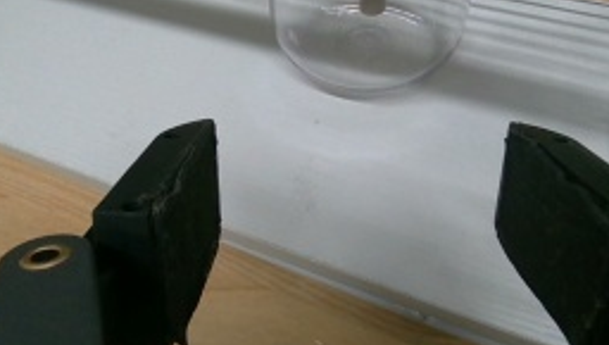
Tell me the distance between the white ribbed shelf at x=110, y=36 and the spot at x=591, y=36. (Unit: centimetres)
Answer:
19.9 centimetres
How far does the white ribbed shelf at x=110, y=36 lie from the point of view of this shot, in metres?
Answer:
0.222 metres
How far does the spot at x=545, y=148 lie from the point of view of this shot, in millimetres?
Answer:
88 millimetres
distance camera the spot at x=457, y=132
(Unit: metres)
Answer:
0.174 metres
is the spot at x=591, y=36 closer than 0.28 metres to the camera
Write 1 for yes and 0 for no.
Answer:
1
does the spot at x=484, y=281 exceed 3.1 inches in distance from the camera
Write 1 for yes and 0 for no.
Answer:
1
